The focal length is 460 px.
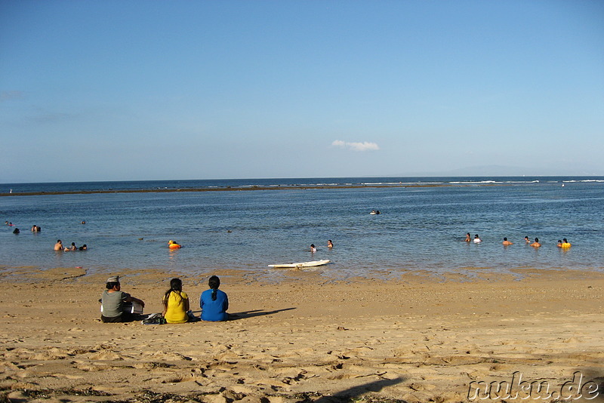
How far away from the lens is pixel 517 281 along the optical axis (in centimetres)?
1577

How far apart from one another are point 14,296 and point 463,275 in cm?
1475

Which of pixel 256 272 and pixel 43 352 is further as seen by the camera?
pixel 256 272

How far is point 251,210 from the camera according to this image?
5294 cm

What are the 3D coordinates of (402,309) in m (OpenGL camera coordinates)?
(2.50, -2.69, -11.41)

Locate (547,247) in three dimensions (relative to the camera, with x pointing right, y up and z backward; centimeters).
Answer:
(1260, -234, -2355)

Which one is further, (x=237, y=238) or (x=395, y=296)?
(x=237, y=238)

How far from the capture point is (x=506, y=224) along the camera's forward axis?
34.6 metres

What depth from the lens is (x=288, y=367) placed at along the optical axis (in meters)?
6.11

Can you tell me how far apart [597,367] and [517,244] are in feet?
67.3

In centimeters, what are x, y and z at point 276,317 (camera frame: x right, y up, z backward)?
(-58, -268, -1061)

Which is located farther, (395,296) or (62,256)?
(62,256)

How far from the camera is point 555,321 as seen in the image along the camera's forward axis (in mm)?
9414

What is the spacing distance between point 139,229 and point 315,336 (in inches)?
1123

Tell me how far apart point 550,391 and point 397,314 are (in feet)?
19.0

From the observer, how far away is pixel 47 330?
29.6ft

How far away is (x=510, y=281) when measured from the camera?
1564 cm

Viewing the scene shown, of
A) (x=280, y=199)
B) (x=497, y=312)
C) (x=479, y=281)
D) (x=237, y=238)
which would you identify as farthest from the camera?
(x=280, y=199)

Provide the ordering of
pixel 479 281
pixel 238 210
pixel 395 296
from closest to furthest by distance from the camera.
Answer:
pixel 395 296 < pixel 479 281 < pixel 238 210

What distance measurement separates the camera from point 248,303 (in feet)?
41.2

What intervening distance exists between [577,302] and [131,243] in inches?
894

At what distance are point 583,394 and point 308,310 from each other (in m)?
7.18

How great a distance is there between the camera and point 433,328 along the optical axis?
8.84m
